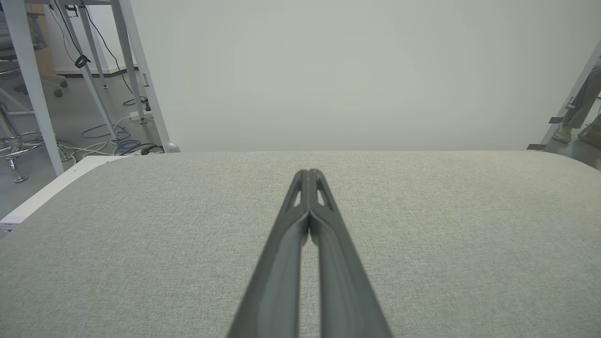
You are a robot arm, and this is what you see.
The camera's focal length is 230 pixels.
**Camera-to-surface at (x=395, y=123) range (m)?**
0.675

**what is distance between the surface at (x=57, y=282) and the surface at (x=330, y=125)
Measure in m.**
0.621

**Please identify which of the surface at (x=57, y=303) and the surface at (x=330, y=125) is nearest the camera.**
surface at (x=57, y=303)

**Estimate the distance from the camera to the surface at (x=57, y=282). Measure in m.**
0.223

